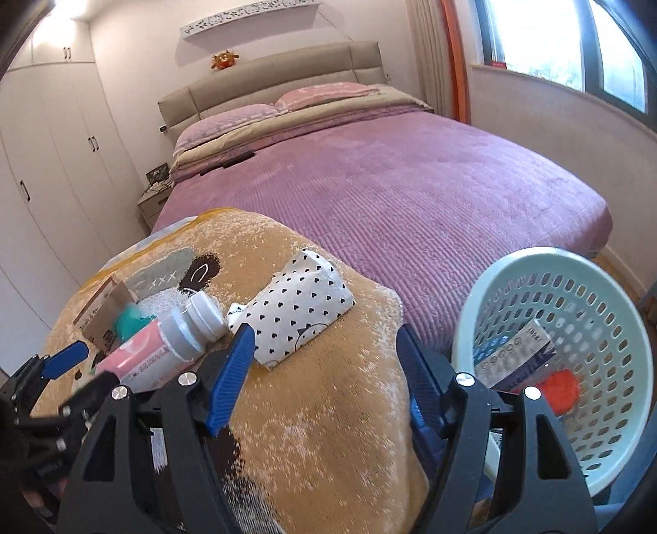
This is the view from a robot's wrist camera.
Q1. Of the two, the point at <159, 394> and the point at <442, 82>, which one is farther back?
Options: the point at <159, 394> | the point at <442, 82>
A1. the point at <442, 82>

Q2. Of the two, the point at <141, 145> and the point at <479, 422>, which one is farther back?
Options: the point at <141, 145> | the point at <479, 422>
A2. the point at <141, 145>

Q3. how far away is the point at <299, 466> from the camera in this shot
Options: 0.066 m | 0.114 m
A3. 0.114 m

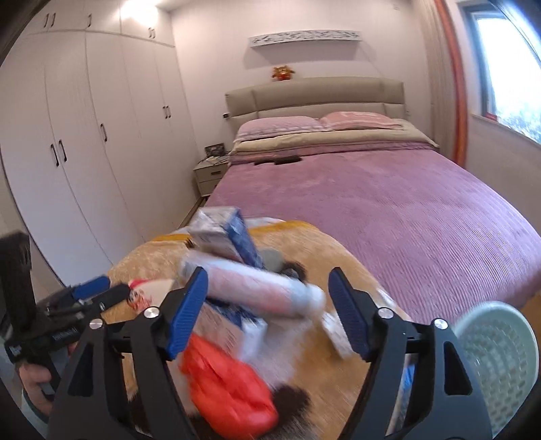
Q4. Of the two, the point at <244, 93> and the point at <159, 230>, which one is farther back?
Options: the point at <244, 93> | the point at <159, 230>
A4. the point at <244, 93>

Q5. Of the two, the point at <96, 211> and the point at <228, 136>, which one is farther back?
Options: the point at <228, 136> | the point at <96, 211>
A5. the point at <228, 136>

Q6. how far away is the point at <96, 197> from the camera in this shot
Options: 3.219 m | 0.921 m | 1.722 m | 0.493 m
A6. 0.921 m

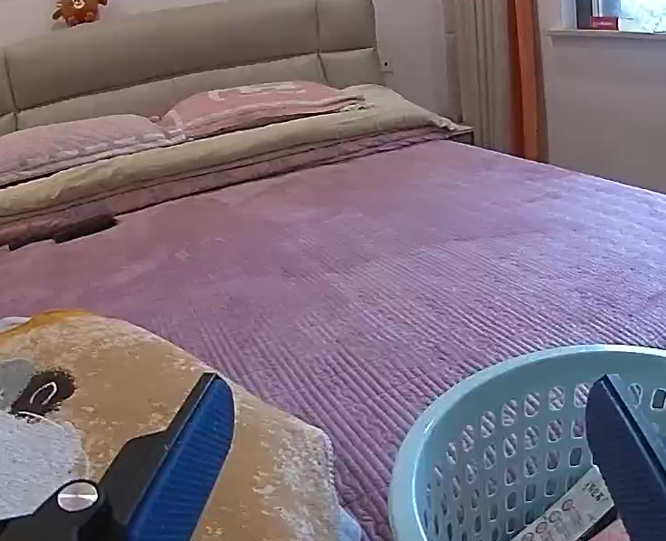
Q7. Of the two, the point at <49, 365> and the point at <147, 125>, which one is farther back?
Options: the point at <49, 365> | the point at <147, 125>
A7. the point at <147, 125>

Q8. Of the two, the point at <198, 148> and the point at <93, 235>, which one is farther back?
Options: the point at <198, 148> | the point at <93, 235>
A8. the point at <198, 148>

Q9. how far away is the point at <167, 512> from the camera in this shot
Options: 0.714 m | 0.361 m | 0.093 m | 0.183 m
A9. 0.093 m

